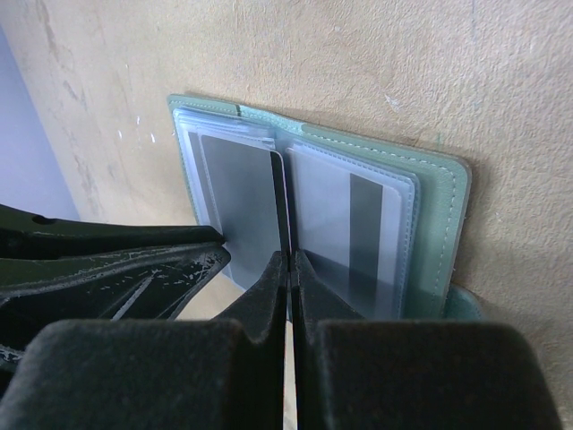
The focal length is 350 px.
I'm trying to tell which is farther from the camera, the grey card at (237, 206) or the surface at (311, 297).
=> The grey card at (237, 206)
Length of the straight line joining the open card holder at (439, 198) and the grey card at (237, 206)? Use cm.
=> About 9.4 cm
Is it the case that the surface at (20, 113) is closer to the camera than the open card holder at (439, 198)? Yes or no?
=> No
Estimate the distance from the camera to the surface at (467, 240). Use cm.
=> About 9.9 cm
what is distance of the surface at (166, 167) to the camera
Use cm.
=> About 24.5 cm
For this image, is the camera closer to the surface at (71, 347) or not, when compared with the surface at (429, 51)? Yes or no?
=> Yes
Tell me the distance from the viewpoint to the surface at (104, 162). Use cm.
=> About 37.0 cm
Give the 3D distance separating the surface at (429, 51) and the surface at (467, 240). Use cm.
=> About 5.2 cm
